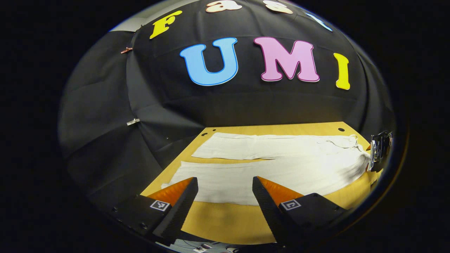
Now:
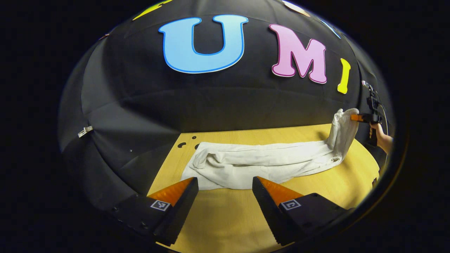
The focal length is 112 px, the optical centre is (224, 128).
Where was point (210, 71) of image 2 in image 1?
[218, 83]
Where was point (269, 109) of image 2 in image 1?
[268, 107]
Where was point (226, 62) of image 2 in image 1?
[228, 76]
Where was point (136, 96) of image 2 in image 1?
[174, 100]
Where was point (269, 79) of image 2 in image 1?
[261, 85]
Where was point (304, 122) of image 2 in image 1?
[306, 119]
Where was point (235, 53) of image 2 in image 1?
[232, 69]
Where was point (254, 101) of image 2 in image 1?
[253, 102]
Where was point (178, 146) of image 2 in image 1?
[202, 135]
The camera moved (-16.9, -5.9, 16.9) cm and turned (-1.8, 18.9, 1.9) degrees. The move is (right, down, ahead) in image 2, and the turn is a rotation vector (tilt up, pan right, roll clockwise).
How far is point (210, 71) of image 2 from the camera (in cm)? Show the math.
Same point in image 1: (218, 83)
Lens distortion: too large to triangulate
Estimated depth ≈ 34.3 cm
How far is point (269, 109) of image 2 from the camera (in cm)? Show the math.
Same point in image 1: (268, 107)
Lens distortion: too large to triangulate
Estimated depth ≈ 47.8 cm
